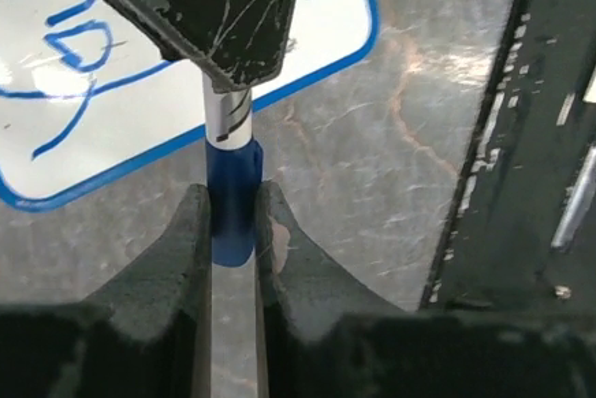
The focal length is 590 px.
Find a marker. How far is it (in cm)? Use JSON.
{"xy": [231, 145], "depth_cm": 12.7}
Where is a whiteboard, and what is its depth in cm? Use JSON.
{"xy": [74, 104], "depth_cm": 24.2}
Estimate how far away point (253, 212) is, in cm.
11.6
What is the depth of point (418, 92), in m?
0.35
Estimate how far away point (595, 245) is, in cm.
36.6
